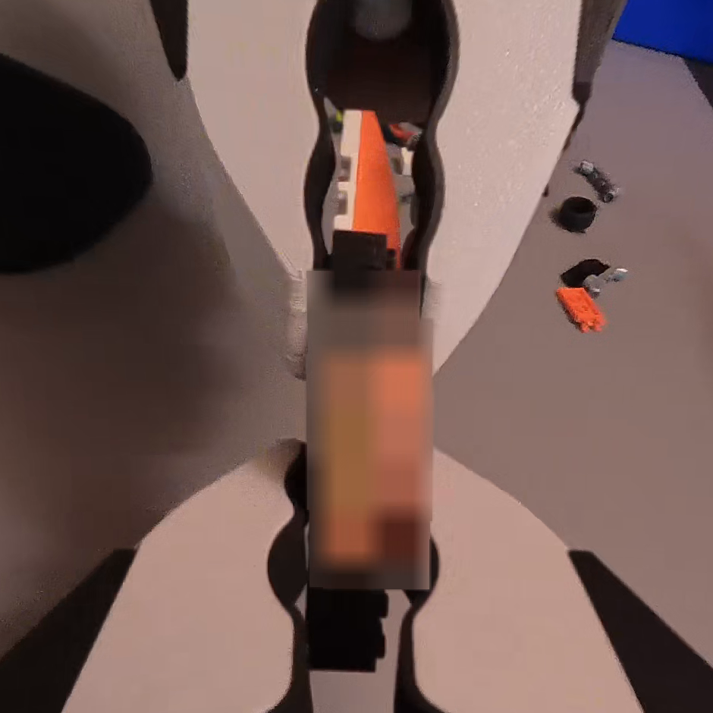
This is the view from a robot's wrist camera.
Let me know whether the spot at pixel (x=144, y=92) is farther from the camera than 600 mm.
no
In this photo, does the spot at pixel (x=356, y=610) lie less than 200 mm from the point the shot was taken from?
yes
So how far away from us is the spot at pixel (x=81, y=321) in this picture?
269 mm
